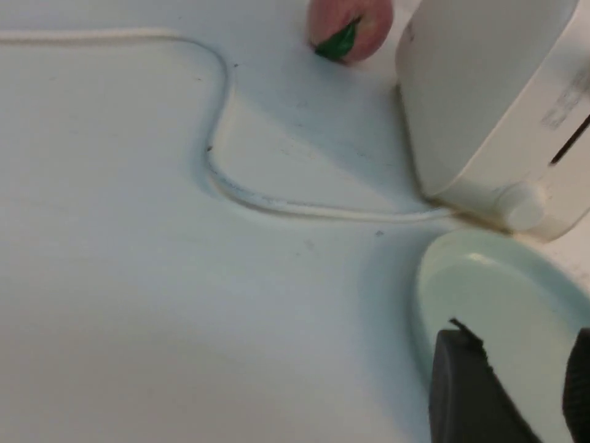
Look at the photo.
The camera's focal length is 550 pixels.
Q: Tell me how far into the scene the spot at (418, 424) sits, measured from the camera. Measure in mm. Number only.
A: 264
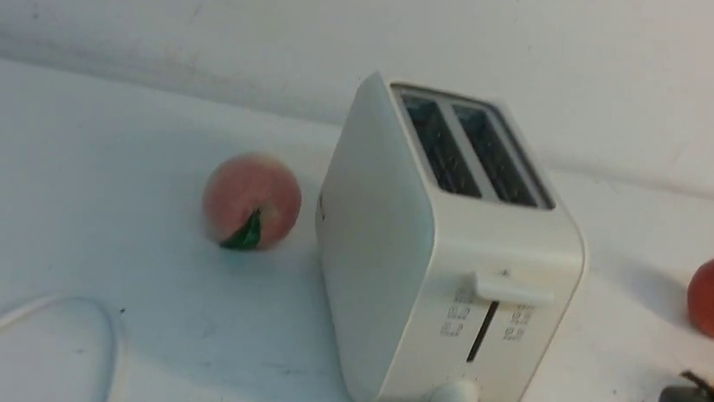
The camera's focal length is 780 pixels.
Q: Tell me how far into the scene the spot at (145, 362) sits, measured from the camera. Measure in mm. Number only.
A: 510
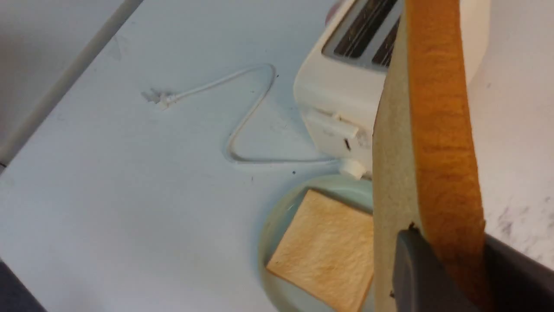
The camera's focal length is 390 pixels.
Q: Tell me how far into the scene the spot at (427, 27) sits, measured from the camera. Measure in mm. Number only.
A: 130
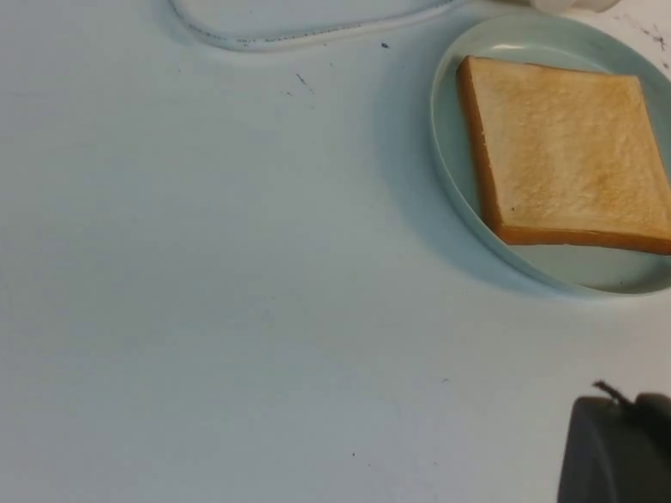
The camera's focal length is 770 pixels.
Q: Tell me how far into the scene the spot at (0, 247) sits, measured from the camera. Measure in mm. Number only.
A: 320
